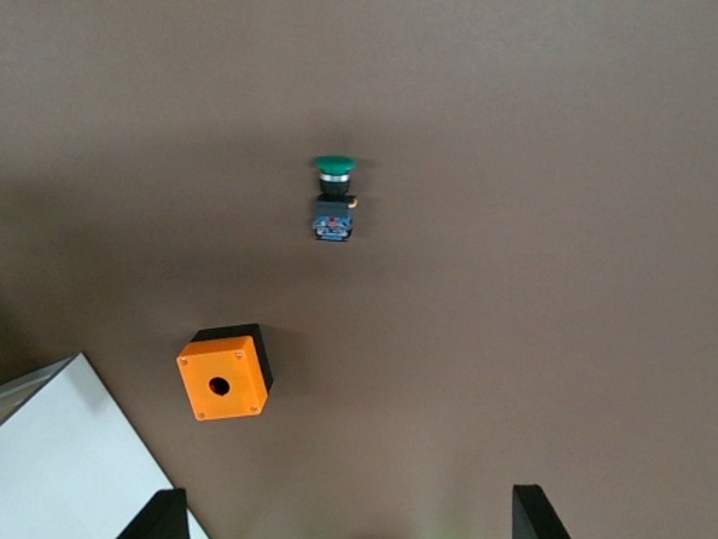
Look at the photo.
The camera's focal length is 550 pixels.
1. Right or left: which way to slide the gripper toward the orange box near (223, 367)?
left
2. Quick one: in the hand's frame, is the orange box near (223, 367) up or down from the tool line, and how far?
down 6 centimetres
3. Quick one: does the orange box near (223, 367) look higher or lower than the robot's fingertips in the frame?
higher
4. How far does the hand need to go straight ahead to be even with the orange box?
39 centimetres
